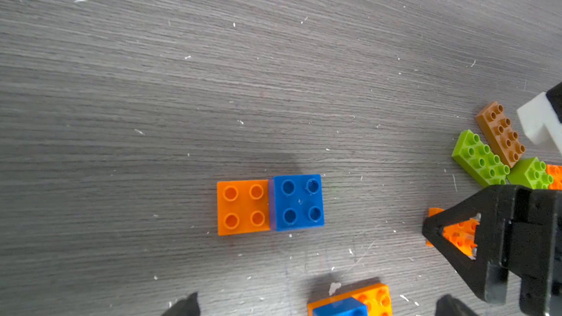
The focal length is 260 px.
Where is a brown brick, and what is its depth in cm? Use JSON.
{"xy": [500, 133], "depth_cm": 27.1}
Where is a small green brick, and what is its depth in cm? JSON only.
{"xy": [529, 173], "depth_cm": 27.2}
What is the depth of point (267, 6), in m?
0.21
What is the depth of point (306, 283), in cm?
18.5
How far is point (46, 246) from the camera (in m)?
0.14
